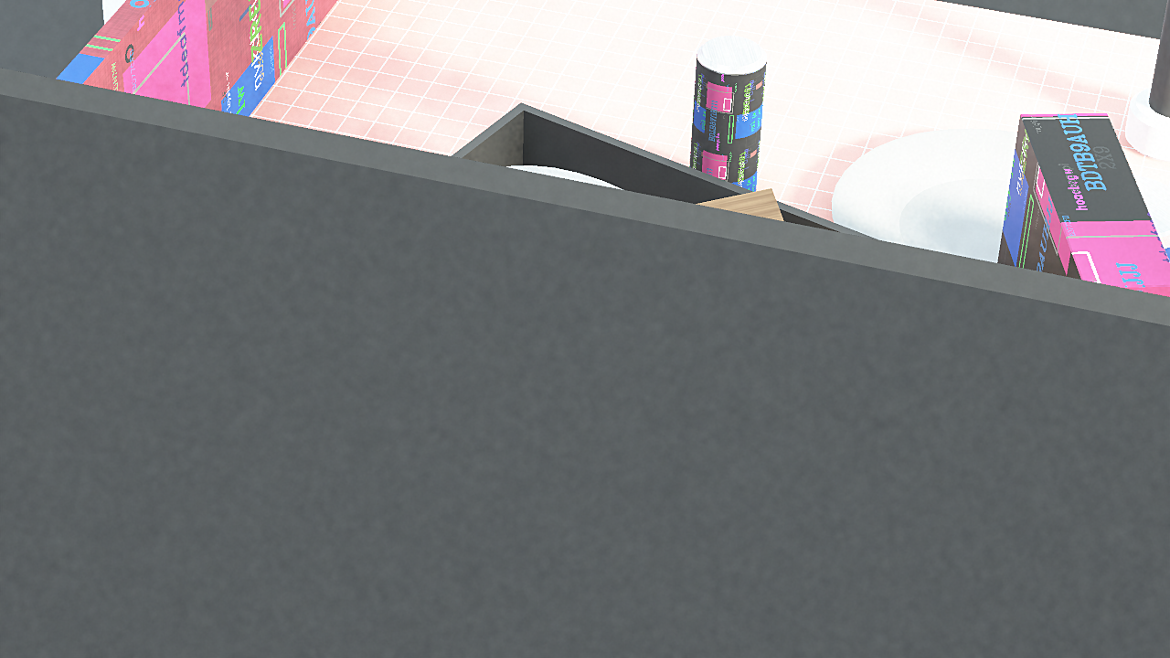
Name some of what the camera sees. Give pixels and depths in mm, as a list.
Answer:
- can (728, 110): 1982 mm

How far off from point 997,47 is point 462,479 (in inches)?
45.54

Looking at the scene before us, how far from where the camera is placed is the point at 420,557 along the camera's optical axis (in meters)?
1.258

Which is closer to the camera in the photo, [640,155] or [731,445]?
[731,445]

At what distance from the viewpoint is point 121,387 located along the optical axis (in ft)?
4.106

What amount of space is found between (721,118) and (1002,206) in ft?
0.794

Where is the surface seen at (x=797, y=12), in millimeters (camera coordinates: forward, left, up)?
(2294, -185, 276)

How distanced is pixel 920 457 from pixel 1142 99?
3.516 feet

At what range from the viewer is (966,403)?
1.109 meters

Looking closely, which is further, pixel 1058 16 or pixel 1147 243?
pixel 1058 16

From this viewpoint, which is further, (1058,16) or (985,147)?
(1058,16)

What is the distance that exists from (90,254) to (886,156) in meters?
1.002

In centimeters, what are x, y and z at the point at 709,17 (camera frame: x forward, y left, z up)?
(228.2, -10.8, 27.0)

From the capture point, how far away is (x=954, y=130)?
6.952 feet

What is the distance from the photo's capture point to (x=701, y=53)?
197.9 centimetres

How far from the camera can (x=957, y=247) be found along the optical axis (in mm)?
2012

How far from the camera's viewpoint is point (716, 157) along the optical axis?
200.9 cm

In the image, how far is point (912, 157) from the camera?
82.41 inches
